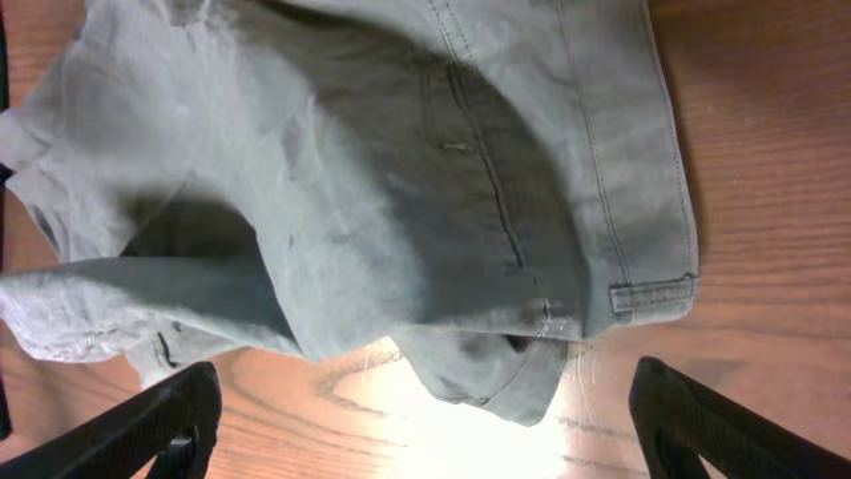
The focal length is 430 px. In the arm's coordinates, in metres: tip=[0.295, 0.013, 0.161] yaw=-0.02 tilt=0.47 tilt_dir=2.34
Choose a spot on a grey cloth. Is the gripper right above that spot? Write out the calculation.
Grey cloth: at (326, 174)
Where the gripper would land: (481, 317)
Gap right in the picture ≈ -0.064 m
Gap up in the picture ≈ 0.051 m
Picture right, in the arm's axes = (cos(yaw), sin(yaw)) = (cos(-0.02), sin(-0.02)) = (1.000, -0.020)
Picture up, in the arm's axes = (-sin(yaw), cos(yaw)) = (0.020, 1.000)
Move = gap right × picture right + gap up × picture up = -0.064 × (1.000, -0.020) + 0.051 × (0.020, 1.000) = (-0.063, 0.052) m
Goal = tip + move = (0.295, 0.013) + (-0.063, 0.052) = (0.232, 0.065) m
Distance to move = √((-0.063)² + 0.052²) = 0.082 m
Lined up (within 0.02 m)? 0.082 ≥ 0.02, so no
